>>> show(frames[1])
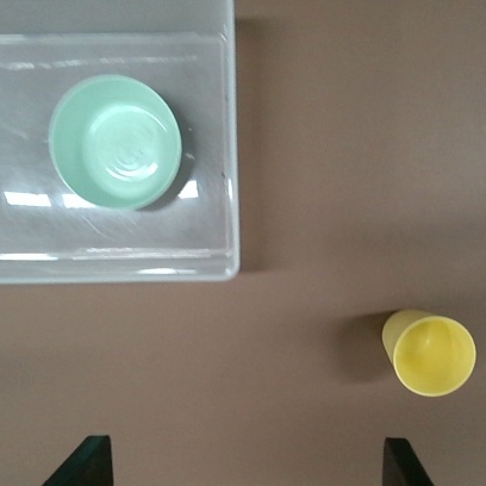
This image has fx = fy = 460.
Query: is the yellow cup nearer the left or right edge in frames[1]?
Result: right
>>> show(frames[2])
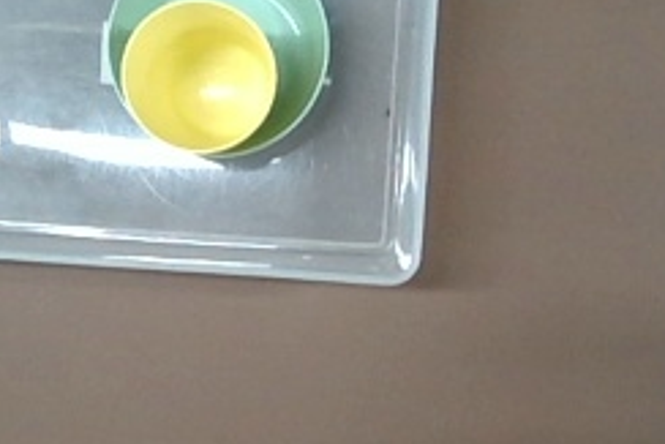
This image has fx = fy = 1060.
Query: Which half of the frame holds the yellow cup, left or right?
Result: left
